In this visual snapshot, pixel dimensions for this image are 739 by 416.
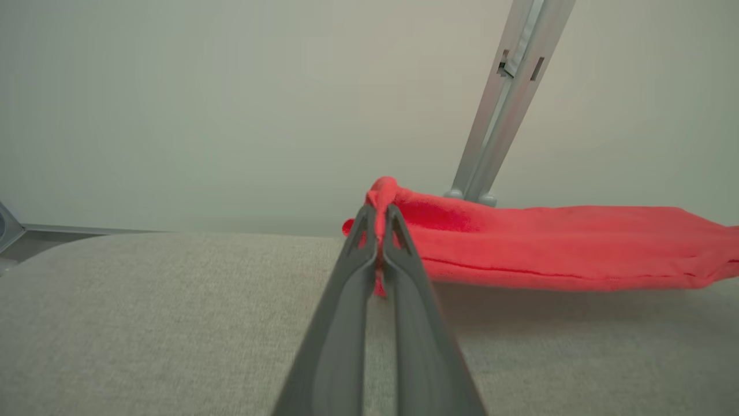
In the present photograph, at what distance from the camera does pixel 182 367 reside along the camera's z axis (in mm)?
176

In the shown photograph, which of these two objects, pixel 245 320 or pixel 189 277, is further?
pixel 189 277

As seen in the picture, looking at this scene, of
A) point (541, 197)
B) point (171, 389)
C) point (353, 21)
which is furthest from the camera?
point (541, 197)

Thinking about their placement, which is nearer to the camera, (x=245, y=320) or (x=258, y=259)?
(x=245, y=320)

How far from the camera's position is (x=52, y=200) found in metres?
0.573

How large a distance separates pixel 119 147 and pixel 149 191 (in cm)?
9.9

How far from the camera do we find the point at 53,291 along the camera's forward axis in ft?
0.695

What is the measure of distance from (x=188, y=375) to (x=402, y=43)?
43.4 centimetres

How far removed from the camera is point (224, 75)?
425 millimetres

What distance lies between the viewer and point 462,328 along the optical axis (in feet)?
0.714

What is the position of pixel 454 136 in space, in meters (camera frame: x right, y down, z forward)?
(0.148, -0.109, 0.486)

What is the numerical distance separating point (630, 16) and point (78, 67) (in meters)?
0.810

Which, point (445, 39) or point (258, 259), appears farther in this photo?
point (445, 39)

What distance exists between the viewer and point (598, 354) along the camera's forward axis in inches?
8.30

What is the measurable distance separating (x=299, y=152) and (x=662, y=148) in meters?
0.655

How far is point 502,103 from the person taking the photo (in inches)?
17.80

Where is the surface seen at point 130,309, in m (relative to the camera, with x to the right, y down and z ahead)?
(-0.179, 0.084, 0.205)

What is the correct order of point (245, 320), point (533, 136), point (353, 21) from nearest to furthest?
point (245, 320) < point (353, 21) < point (533, 136)

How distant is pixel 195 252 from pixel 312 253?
4.21 inches

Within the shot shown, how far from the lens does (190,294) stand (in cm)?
22.0

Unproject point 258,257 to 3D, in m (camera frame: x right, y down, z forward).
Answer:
(-0.101, 0.054, 0.259)

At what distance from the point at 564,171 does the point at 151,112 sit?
0.735m

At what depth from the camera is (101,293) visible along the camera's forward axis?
0.700 feet
